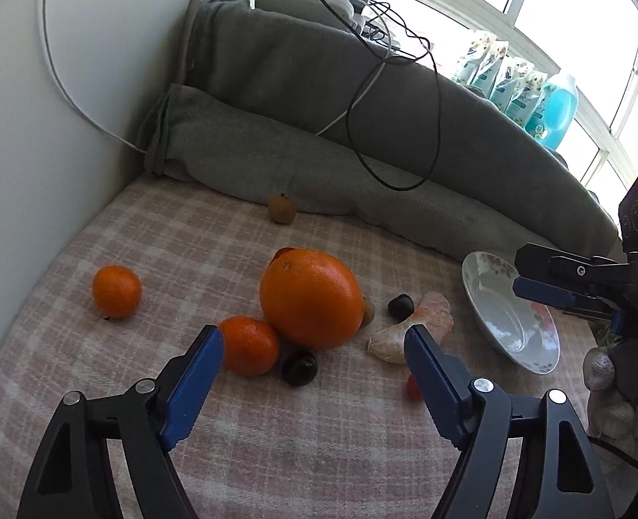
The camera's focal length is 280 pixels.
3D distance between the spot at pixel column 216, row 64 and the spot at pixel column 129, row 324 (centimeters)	28.1
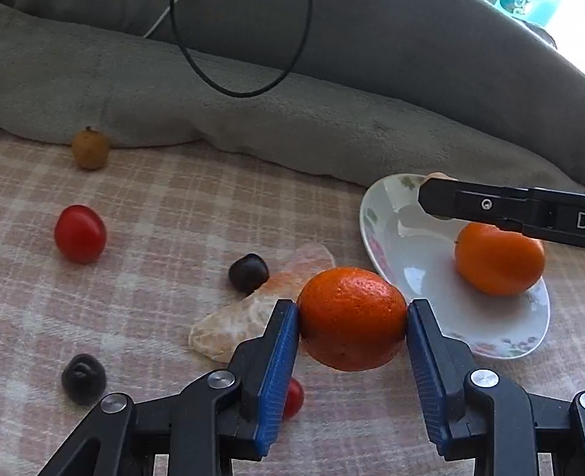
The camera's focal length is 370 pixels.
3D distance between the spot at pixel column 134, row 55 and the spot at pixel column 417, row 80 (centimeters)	24.6
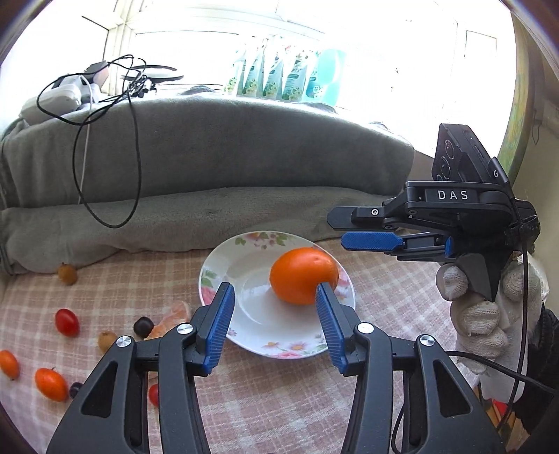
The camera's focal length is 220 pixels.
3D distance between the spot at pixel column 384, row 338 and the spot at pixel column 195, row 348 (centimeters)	7.3
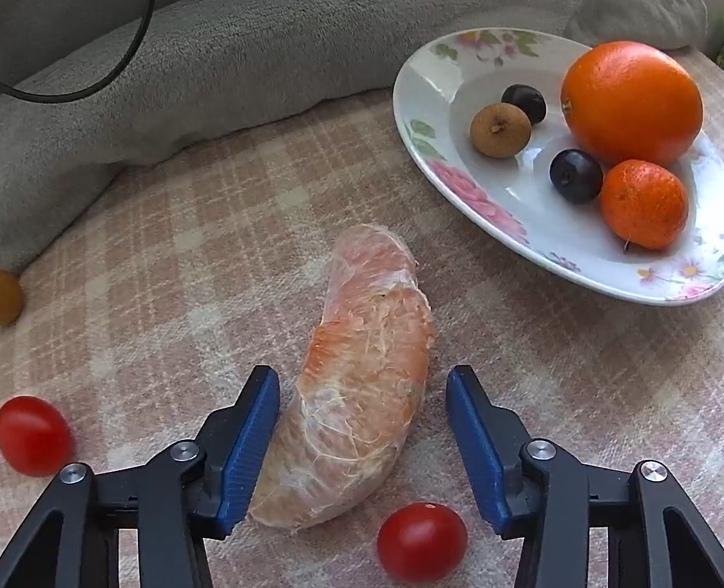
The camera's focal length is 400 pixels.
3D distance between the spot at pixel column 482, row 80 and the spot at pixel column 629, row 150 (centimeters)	8.4
